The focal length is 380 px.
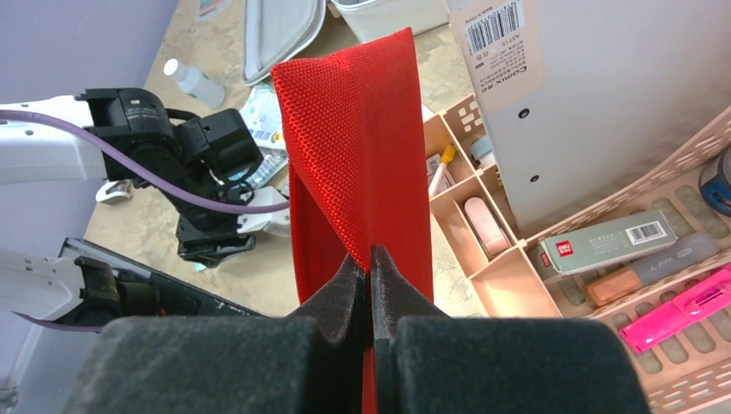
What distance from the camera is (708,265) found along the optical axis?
0.313 metres

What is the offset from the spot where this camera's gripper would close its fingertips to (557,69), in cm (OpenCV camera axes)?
(11.4, -10.3, 7.6)

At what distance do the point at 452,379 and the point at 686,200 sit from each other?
17.80 inches

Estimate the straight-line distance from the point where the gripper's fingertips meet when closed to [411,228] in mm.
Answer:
24

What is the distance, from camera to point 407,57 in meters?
0.147

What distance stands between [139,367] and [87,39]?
906 mm

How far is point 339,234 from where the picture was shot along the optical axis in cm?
11.0

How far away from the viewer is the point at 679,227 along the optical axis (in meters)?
0.362

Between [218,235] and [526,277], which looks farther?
[218,235]

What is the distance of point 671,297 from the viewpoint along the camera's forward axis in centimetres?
34.4

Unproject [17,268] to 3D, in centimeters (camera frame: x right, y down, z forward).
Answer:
(-38.9, 6.1, 40.5)

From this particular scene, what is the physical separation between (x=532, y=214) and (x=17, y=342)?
923mm

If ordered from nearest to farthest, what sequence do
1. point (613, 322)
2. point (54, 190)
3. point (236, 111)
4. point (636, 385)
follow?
point (636, 385) < point (613, 322) < point (236, 111) < point (54, 190)

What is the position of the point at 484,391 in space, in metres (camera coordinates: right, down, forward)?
(0.009, 0.015, 0.031)

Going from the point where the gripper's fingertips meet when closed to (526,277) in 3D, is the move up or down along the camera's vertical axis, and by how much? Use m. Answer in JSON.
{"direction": "down", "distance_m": 0.051}

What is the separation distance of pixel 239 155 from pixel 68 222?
0.559 m

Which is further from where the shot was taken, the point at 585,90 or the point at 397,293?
the point at 585,90

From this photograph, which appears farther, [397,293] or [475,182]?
[475,182]

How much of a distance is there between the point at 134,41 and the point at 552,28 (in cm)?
85.6

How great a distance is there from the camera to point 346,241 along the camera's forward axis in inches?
4.40

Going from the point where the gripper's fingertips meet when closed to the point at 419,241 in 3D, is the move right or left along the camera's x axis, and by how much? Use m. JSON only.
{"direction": "right", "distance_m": 0.023}

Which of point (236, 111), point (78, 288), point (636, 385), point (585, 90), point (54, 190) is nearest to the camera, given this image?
point (636, 385)

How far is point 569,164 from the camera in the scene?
1.023 feet

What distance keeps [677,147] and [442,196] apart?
21.2 cm

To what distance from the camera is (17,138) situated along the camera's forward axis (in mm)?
287

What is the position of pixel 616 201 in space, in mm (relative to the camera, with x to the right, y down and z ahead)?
(228, -11, 347)

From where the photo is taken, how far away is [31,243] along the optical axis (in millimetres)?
690
